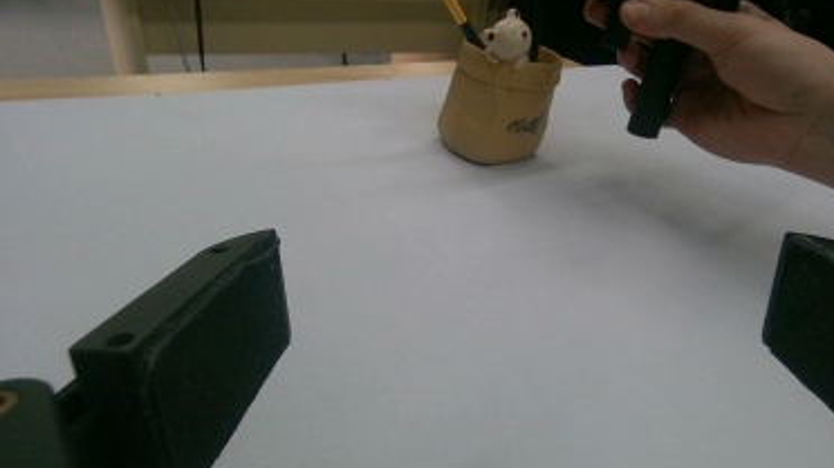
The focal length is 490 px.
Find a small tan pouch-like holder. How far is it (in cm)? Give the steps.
Location: (494, 115)
Endpoints: (481, 162), (508, 62)
Apparent size = sqrt((508 - 481)^2 + (162 - 62)^2) = 104 px
Actual size ≈ 7.1 cm
Depth = focal length * actual size / apparent size = 490 * 7.1 / 104 = 33.5 cm
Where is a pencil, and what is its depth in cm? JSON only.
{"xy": [449, 1], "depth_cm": 32.6}
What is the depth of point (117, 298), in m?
0.20
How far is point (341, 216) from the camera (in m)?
0.28
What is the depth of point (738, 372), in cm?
23.4
